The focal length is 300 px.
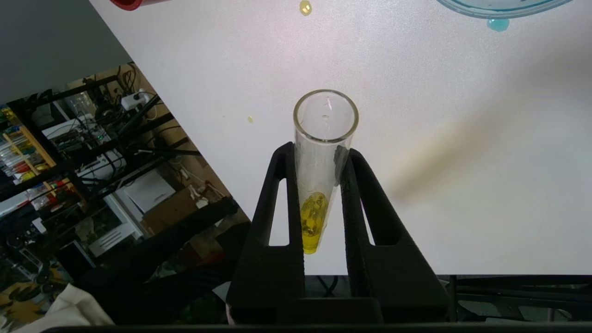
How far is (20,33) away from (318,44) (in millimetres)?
605

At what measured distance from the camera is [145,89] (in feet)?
7.09

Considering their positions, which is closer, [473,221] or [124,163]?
[473,221]

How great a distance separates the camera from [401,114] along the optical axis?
0.729 feet

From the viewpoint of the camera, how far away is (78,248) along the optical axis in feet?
7.28

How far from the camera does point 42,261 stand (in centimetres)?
204.6

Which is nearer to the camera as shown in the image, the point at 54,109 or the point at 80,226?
the point at 80,226

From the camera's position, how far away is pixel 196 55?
1.117 ft

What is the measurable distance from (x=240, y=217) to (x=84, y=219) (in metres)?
1.43

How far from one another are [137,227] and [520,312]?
2632 mm

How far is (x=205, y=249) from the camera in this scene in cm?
317.5

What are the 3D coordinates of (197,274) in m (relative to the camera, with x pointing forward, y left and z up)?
(1.747, 0.561, -0.650)

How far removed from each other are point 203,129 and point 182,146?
200.2 cm

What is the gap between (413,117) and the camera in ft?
0.71

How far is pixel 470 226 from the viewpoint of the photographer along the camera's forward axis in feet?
0.77

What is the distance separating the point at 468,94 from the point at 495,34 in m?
0.04

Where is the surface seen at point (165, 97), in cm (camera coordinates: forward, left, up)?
(43.5, 18.7, 9.8)

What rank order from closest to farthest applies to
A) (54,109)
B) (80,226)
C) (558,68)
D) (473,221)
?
(558,68), (473,221), (80,226), (54,109)

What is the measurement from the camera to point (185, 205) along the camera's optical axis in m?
2.41

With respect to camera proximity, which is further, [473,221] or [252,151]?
[252,151]

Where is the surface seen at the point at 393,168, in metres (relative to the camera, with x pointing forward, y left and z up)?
(0.251, -0.085, -0.003)

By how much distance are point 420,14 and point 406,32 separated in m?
0.01

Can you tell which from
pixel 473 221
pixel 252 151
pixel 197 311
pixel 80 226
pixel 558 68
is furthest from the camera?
pixel 80 226
